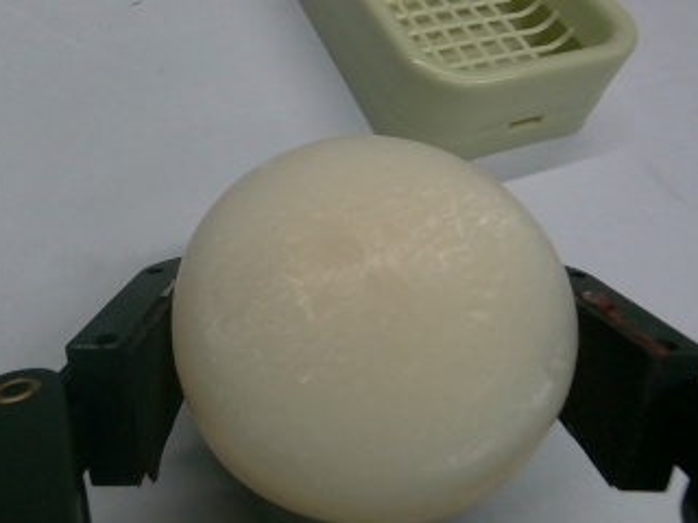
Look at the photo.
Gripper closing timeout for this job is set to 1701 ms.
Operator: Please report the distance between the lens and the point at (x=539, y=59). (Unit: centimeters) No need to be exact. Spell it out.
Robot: fifteen centimetres
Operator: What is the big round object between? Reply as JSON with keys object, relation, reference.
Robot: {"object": "cream round object", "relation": "between", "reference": "dark gripper fingers"}
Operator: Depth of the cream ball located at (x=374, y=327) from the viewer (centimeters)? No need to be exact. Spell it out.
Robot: seven centimetres
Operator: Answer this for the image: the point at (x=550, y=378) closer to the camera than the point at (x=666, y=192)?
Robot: yep
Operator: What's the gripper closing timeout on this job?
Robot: The closing timeout is 1701 ms.
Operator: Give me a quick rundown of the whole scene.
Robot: A smooth, cream-coloured round object with light scuffs fills the middle of the view, with a dark gripper finger on each side. Behind it is a pale green plastic container with rounded corners and a lattice top. Everything is over a plain whitish surface.
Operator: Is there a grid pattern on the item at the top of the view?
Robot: Yes, there's a grid.
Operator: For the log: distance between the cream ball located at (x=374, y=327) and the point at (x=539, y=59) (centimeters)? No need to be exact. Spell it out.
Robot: twelve centimetres
